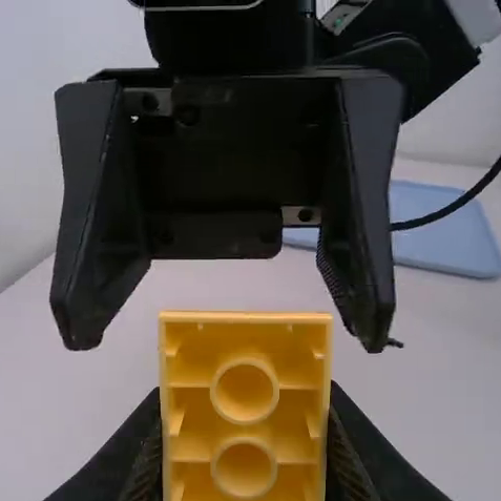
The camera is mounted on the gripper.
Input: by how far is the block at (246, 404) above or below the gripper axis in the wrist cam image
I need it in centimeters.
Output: Up: 1.2 cm.
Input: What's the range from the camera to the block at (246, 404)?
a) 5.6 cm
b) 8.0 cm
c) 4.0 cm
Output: b)
